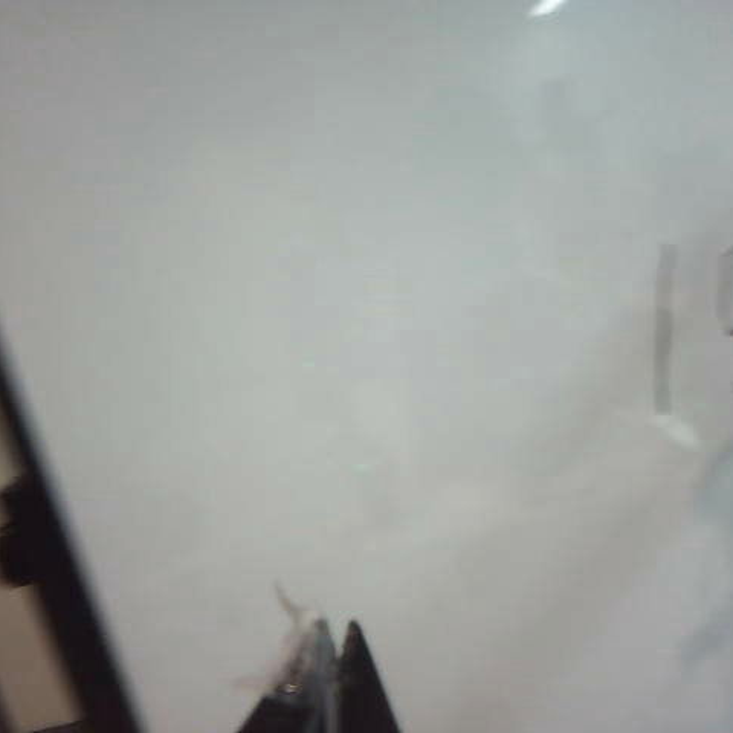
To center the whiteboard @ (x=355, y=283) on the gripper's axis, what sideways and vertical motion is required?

Left by 2.7 centimetres, down by 10.7 centimetres

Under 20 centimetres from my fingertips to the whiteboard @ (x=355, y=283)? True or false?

False

